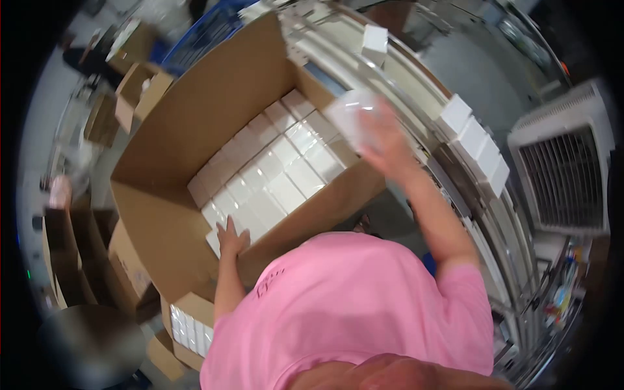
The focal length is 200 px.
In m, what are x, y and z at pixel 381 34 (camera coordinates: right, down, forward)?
(0.176, -0.464, 0.416)

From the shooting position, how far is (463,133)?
395 mm

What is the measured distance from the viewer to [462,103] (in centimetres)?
40.8

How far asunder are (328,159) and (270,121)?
10.91 inches

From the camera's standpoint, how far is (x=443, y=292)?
21.3cm

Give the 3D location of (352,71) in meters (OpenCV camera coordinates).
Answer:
(0.096, -0.372, 0.508)

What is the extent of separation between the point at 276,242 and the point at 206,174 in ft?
1.37

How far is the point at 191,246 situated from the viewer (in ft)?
1.83

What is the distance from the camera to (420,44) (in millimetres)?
1387

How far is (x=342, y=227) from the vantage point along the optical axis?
4.103 feet

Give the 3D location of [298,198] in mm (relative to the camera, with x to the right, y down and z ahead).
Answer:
(-66, 11, 596)

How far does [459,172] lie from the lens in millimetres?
486

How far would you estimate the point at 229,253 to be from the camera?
441 millimetres

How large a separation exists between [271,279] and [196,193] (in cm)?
59.7

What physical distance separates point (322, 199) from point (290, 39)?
56.1 centimetres

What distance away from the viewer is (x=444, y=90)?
47.4cm
